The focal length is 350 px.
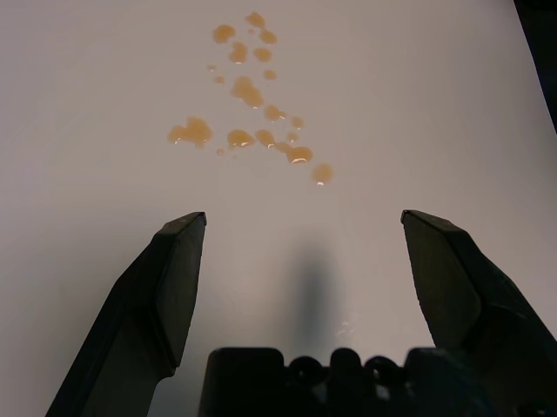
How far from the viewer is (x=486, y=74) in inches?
10.26

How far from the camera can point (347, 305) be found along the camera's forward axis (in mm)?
160

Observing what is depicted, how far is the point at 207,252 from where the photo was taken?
0.159m

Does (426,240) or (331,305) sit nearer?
(426,240)

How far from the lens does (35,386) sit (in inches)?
4.90

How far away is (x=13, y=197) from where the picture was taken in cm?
15.3

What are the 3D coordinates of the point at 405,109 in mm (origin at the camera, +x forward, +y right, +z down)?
(228, 84, -68)

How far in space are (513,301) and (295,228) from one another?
110 mm

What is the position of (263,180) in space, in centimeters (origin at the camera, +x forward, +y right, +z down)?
(18.3, -0.8, -1.6)

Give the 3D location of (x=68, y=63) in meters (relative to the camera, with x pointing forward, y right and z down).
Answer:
(0.193, -0.119, -0.083)

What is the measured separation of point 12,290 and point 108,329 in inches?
3.98

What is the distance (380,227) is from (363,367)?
132 millimetres

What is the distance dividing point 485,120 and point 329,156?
124 mm

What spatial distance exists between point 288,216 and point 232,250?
34mm

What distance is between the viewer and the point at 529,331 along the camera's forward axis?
6.6 centimetres

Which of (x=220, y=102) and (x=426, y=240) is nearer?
(x=426, y=240)

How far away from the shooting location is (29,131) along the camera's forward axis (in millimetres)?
169

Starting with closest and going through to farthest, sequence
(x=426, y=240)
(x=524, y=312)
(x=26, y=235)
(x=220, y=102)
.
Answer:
1. (x=524, y=312)
2. (x=426, y=240)
3. (x=26, y=235)
4. (x=220, y=102)

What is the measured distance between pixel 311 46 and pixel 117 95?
0.133 meters

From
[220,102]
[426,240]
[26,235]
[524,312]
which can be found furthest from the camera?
[220,102]

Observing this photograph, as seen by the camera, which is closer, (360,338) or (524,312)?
(524,312)

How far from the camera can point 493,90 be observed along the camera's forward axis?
25.3 centimetres

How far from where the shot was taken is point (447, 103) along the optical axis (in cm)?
23.8
